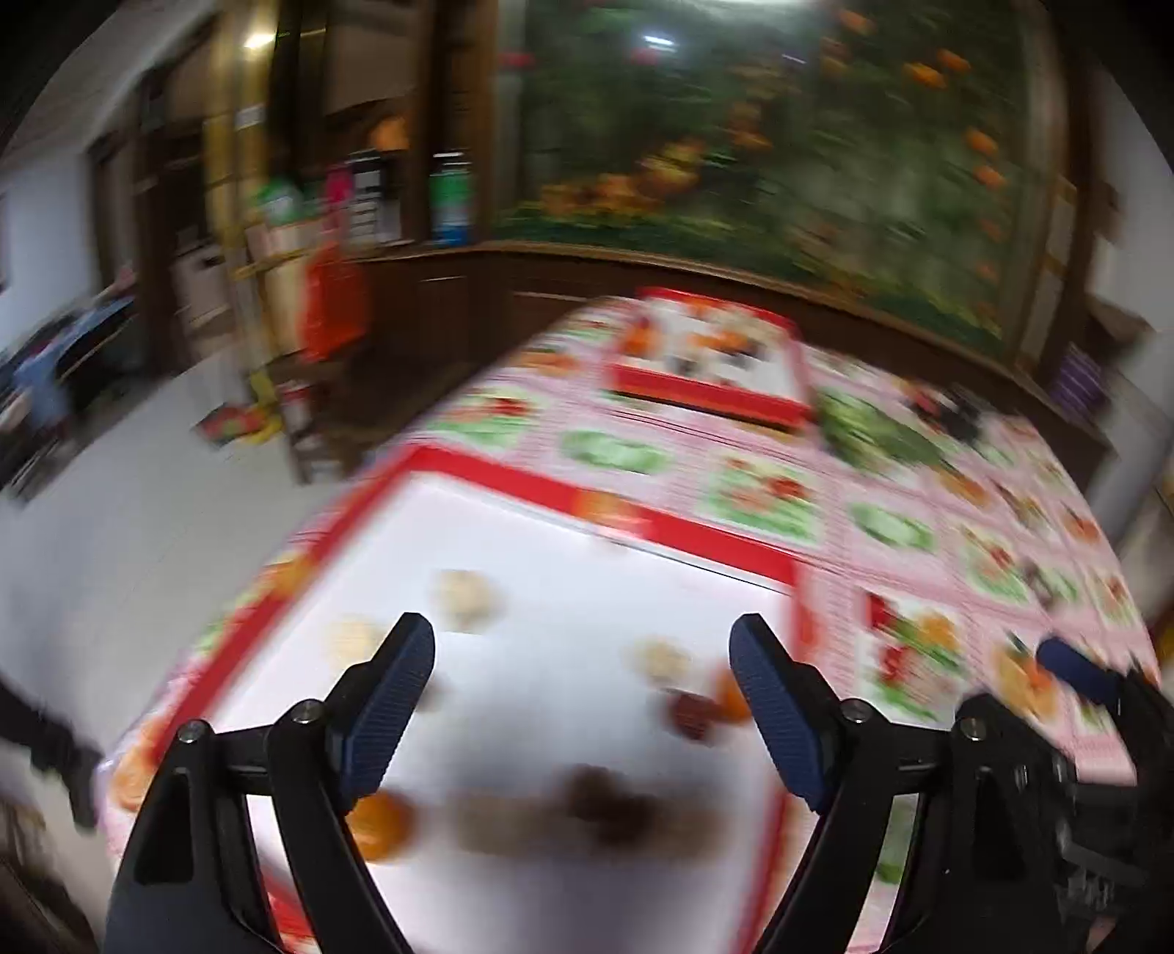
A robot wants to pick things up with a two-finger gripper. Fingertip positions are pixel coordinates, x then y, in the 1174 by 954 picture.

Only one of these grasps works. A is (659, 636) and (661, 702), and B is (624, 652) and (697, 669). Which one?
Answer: B

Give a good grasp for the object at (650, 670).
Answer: [[616, 665], [701, 666]]

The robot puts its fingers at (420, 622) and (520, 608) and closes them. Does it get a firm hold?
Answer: Yes

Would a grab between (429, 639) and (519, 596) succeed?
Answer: Yes

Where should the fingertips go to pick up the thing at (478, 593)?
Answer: [[429, 611], [508, 604]]

